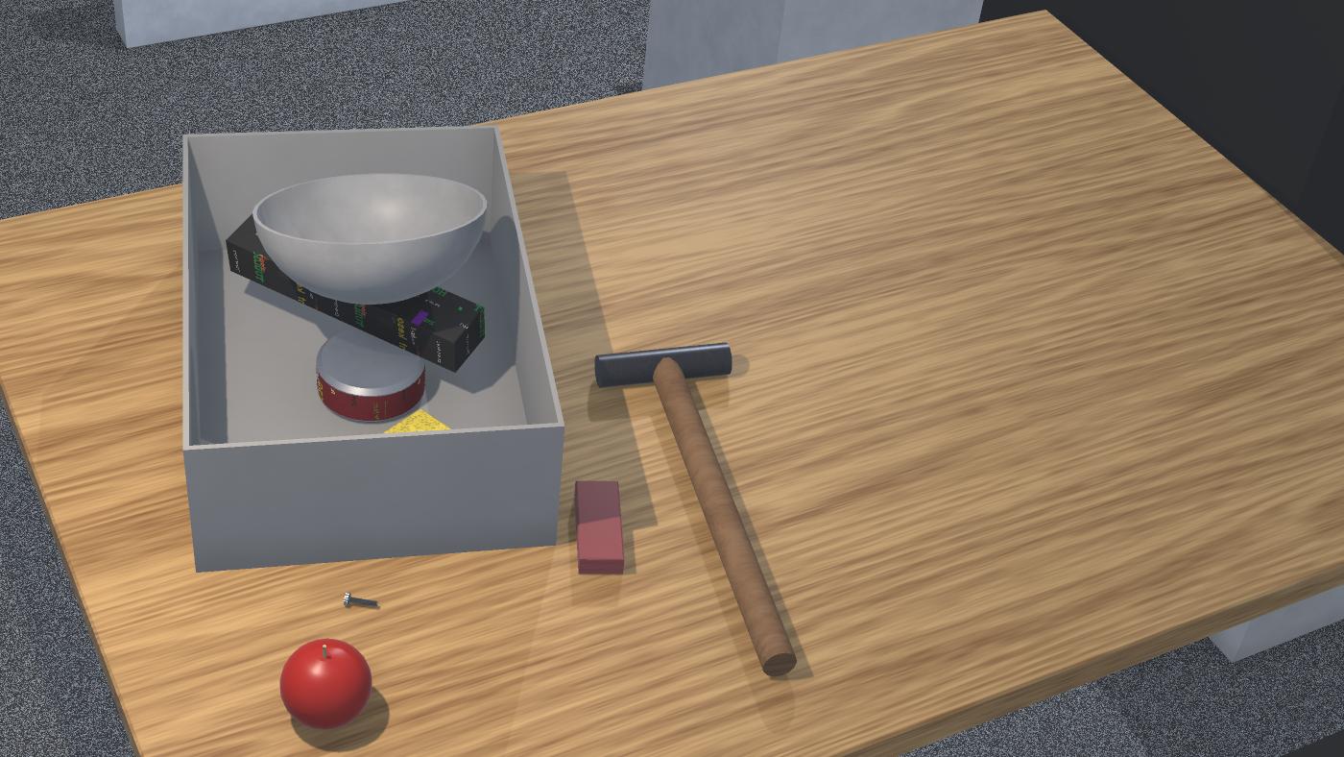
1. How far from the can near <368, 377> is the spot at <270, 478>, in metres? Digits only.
0.18
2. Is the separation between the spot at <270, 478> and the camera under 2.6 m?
Yes.
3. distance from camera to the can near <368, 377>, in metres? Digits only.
1.46
